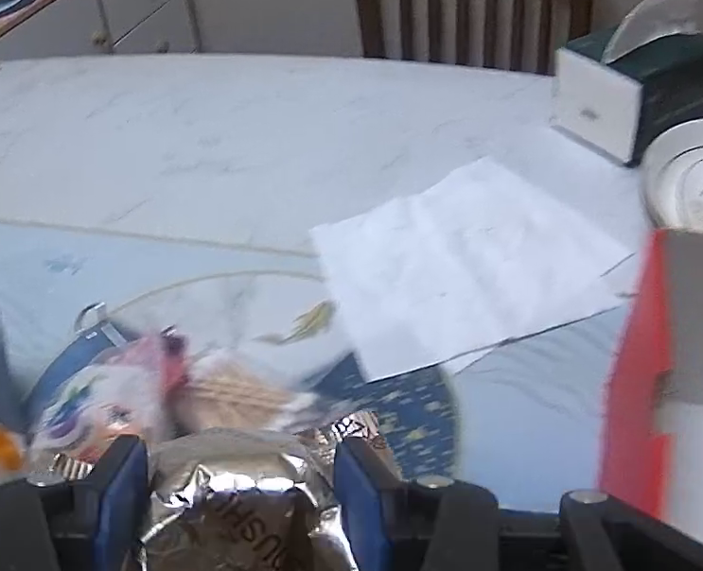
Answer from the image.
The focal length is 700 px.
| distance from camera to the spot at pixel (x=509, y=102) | 61 centimetres |
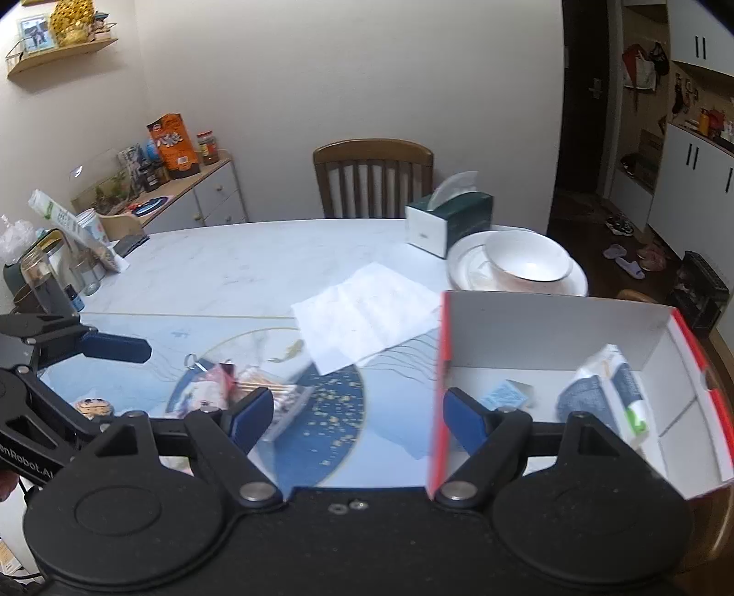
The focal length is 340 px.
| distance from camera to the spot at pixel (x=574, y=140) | 220 centimetres |
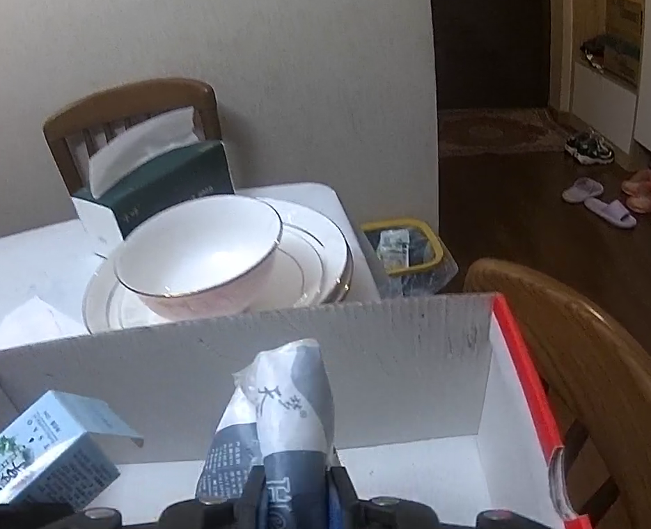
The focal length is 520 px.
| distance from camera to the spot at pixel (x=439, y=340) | 25 centimetres |
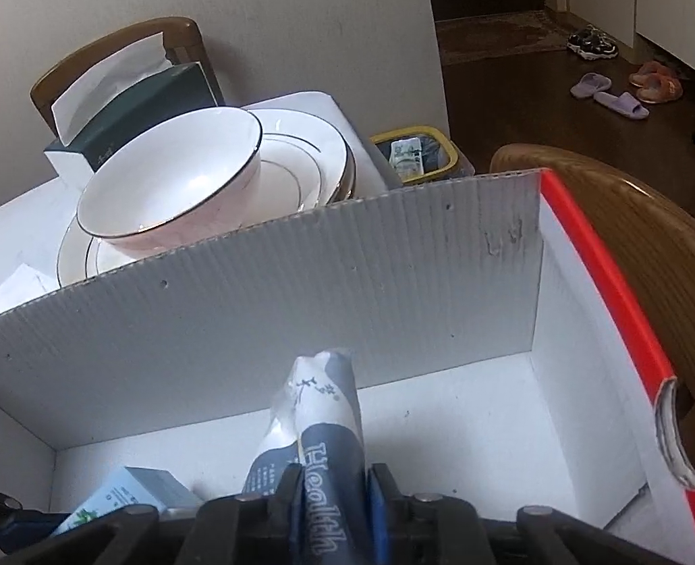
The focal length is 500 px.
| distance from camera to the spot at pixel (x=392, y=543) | 9 centimetres |
